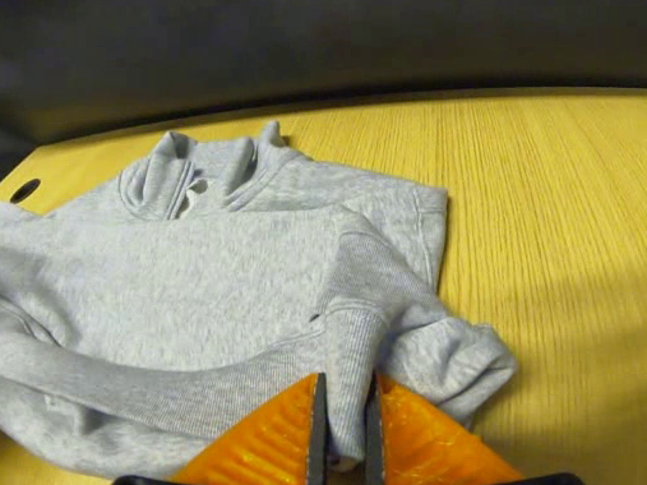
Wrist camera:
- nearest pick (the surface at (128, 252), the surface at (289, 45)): The surface at (128, 252)
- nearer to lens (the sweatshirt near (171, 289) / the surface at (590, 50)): The sweatshirt near (171, 289)
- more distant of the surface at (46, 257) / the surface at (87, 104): The surface at (87, 104)
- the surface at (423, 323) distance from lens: 16.7 centimetres
